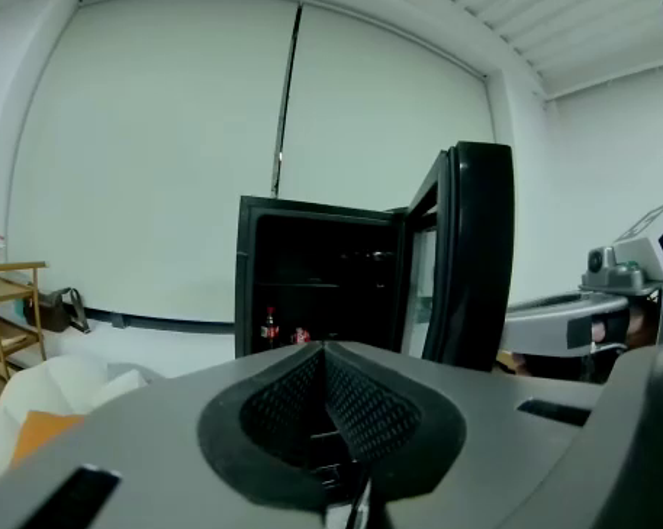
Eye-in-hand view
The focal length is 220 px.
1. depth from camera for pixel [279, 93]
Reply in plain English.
The camera depth at pixel [279, 93] is 0.926 meters.
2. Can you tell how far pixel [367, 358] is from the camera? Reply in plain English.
The estimated depth of pixel [367, 358] from the camera is 0.090 meters.
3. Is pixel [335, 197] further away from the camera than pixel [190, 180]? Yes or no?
yes
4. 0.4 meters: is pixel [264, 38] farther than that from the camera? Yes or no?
yes
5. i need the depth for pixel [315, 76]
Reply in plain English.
Measured from the camera, pixel [315, 76] is 0.985 meters away.
